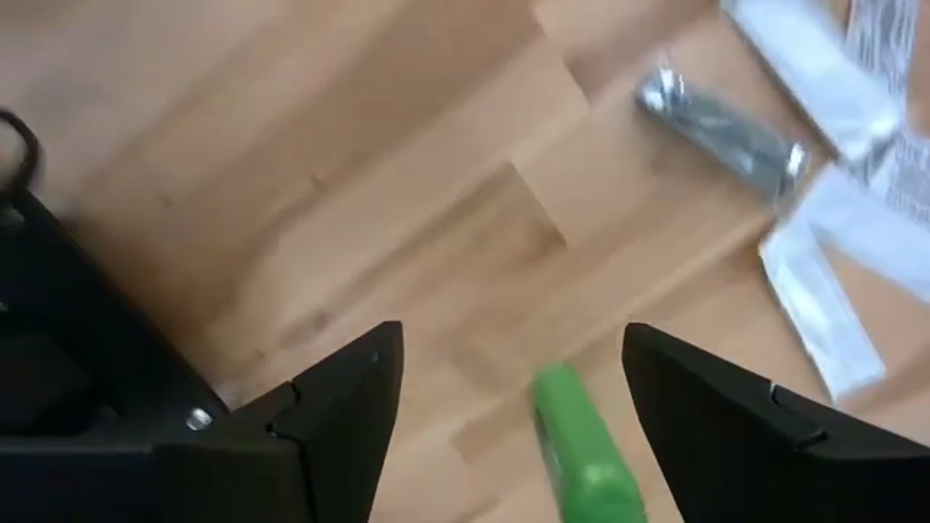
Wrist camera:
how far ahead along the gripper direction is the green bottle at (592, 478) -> That'd be 1.5 cm.
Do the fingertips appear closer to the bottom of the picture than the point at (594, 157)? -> Yes.
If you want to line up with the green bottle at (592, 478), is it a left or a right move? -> Right, no doubt.
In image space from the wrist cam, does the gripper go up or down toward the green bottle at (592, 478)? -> Move down in the image.
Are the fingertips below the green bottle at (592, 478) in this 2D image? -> No.
